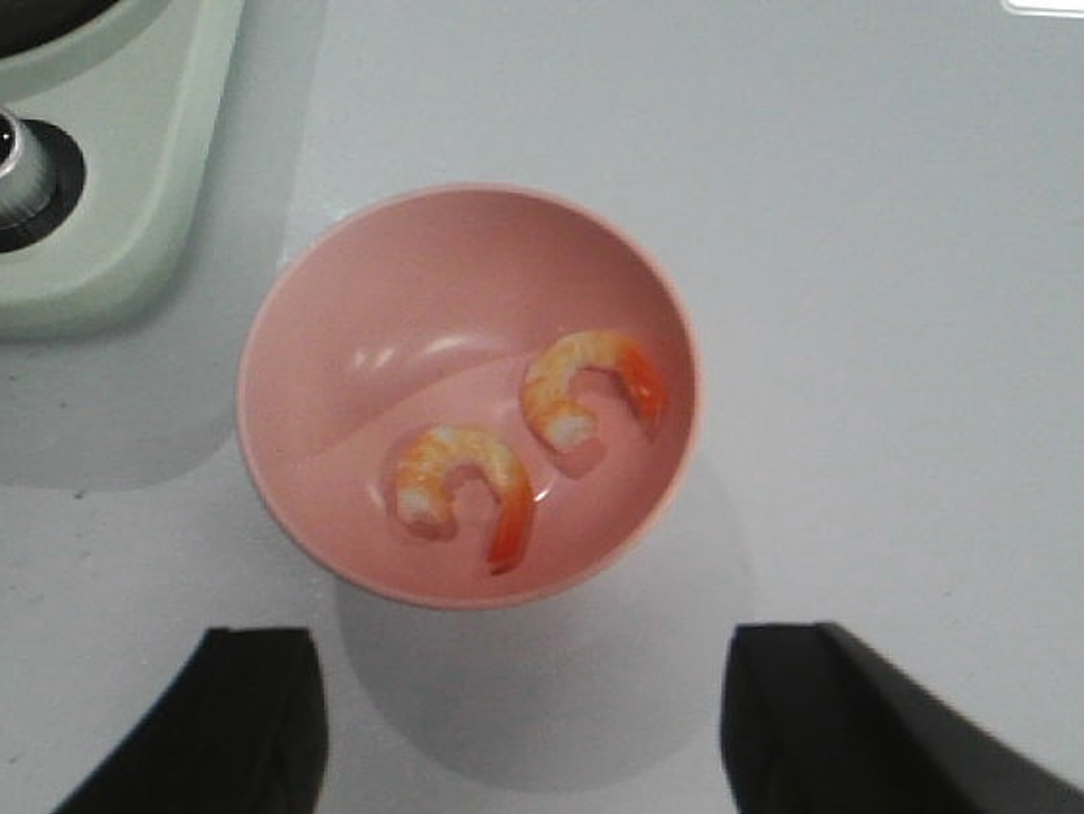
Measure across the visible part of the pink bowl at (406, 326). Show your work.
True size ≈ 13.3 cm
Opposite edges: (238, 397), (697, 397)
Size in pixels = 697 − 238 = 459 px
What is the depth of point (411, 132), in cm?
38.2
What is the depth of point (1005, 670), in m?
0.293
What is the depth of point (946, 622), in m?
0.299
